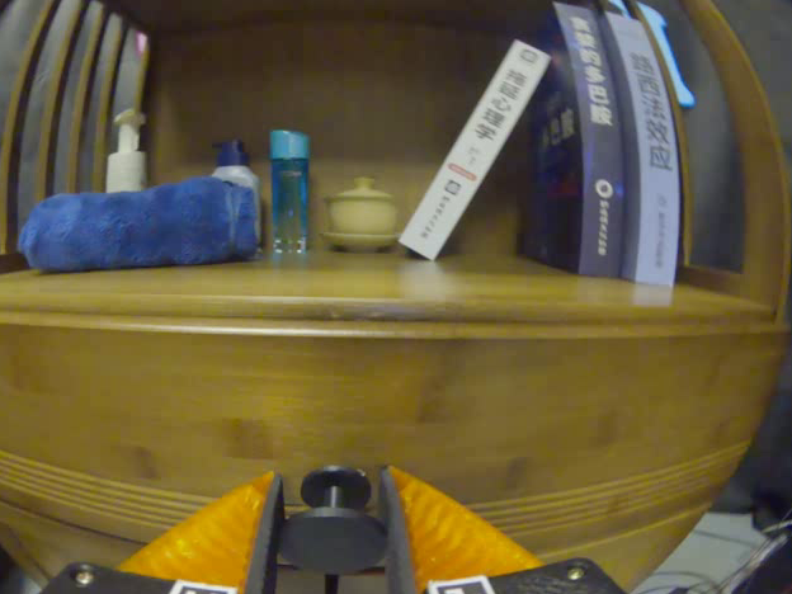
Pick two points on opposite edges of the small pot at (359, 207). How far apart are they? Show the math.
True size: about 6.4 cm
Opposite edges: (328, 205), (395, 205)
Apparent size = 395 - 328 = 67 px
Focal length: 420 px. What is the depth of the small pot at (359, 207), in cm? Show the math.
Distance = focal length * true size / apparent size = 420 * 6.4 / 67 = 40.1 cm
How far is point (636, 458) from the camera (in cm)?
15.4
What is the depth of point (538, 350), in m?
0.143
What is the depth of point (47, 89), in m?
0.254
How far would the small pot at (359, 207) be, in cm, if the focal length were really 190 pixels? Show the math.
Distance = focal length * true size / apparent size = 190 * 6.4 / 67 = 18.1 cm
